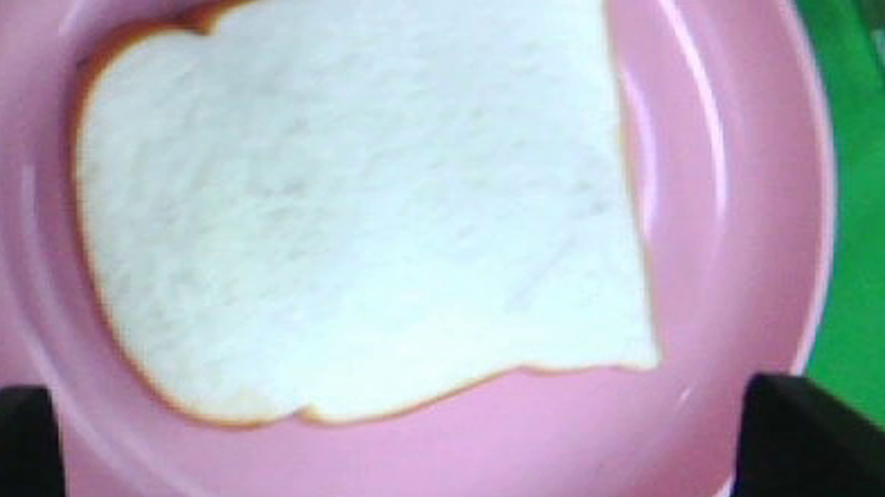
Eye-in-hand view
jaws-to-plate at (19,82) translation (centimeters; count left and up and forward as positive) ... [8, 1, 12]
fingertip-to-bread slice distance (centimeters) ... 13
